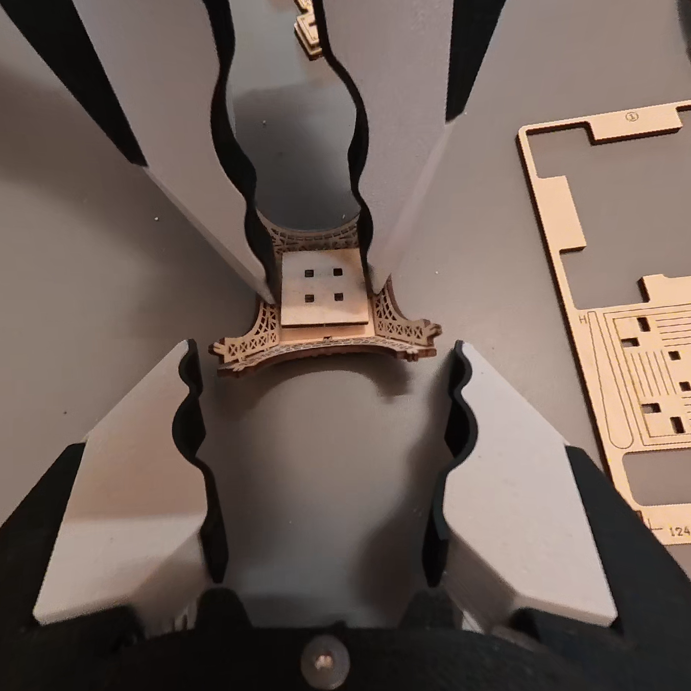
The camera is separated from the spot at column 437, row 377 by 15.3 centimetres.
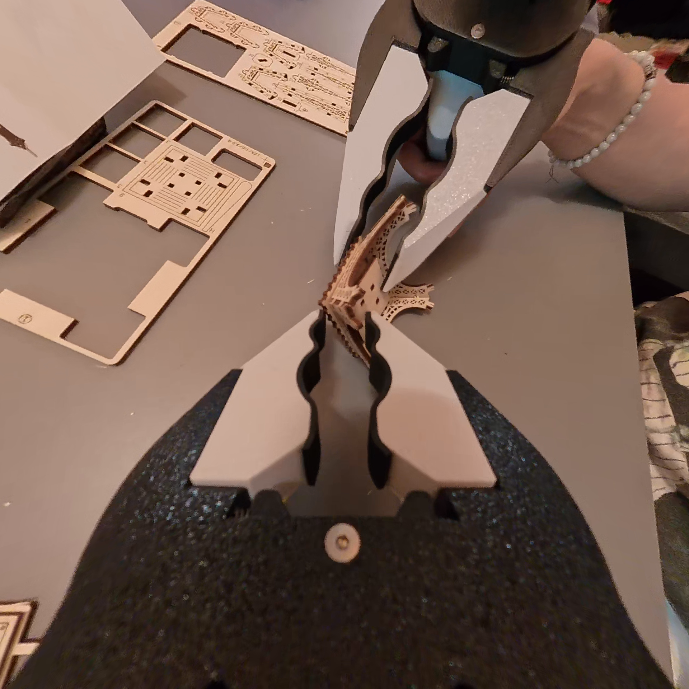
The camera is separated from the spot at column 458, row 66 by 14.0 centimetres.
